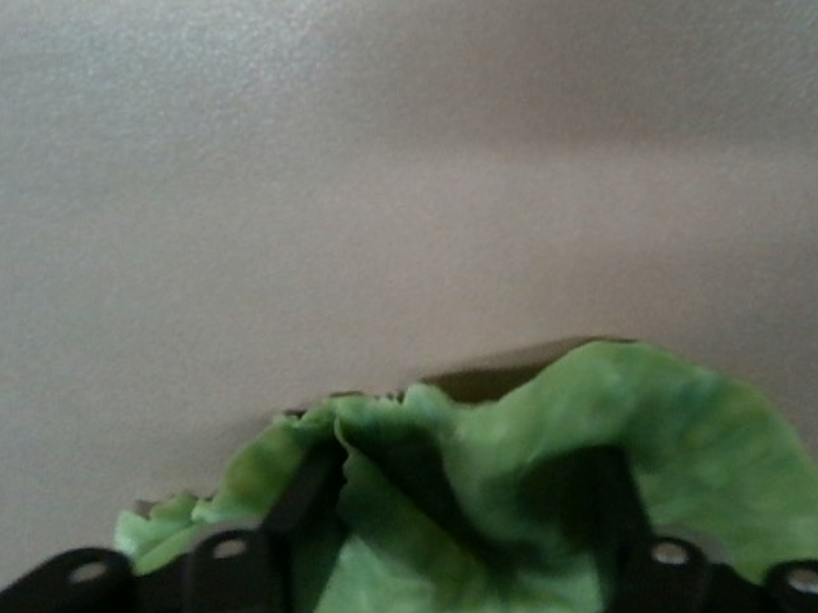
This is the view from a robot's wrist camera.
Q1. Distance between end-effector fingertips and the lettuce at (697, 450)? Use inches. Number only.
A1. 2.2

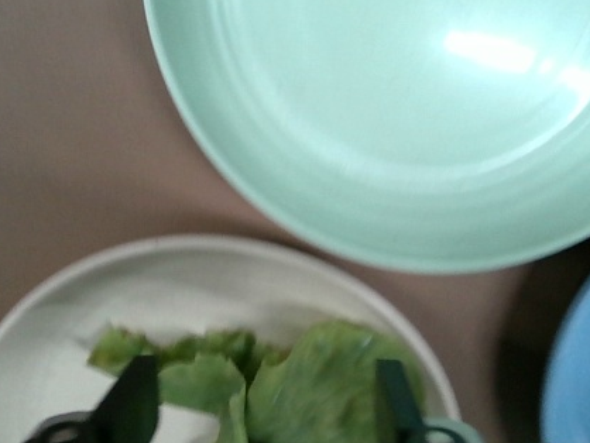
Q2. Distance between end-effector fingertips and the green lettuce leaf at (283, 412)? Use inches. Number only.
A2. 2.4

